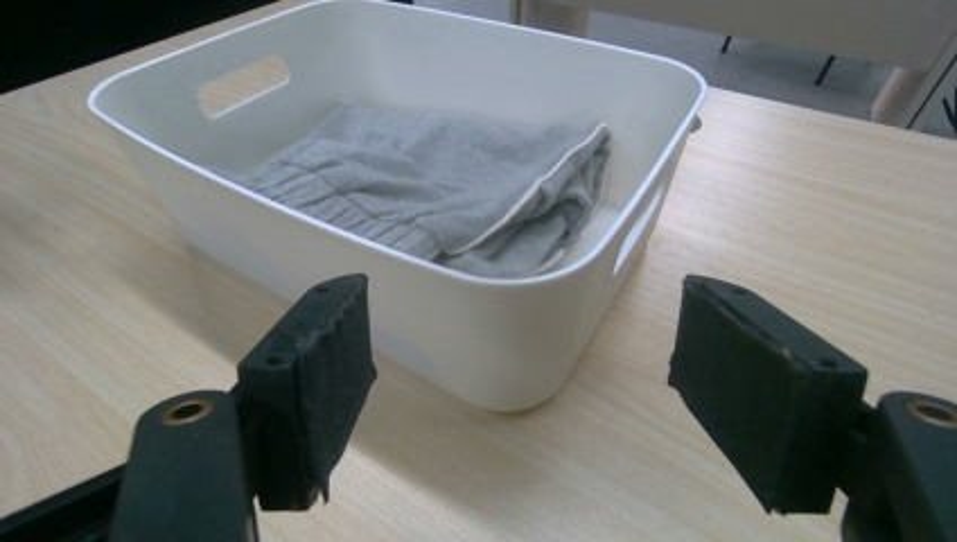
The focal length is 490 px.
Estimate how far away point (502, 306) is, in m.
0.156
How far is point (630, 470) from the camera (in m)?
0.204
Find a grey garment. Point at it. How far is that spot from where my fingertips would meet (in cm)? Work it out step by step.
Where the fingertips would meet: at (516, 299), depth: about 11.2 cm
Grey garment: at (441, 188), depth: about 29.1 cm
Forward = object depth - fingertip depth = 29.1 - 11.2 = 17.9 cm
Right of the fingertips: about -3.0 cm
Down from the fingertips: about -5.5 cm
Straight-line distance = sqrt(forward^2 + right^2 + down^2) = sqrt(17.9^2 + (-3.0)^2 + (-5.5)^2) = 19.0 cm
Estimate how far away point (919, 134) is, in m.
0.390
